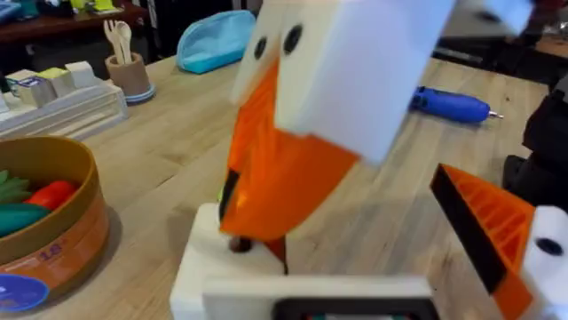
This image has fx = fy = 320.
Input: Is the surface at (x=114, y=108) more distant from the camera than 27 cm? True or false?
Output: true
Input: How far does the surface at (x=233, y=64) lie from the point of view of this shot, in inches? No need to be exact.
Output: The surface at (x=233, y=64) sits about 29 in away.
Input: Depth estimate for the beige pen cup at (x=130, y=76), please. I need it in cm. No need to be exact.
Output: Somewhere near 54 cm.
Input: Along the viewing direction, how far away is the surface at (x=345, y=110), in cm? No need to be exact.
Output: Roughly 10 cm.
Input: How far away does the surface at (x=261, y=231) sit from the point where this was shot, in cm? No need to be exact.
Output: Around 12 cm.
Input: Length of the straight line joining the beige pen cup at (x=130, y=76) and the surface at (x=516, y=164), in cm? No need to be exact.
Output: 61 cm
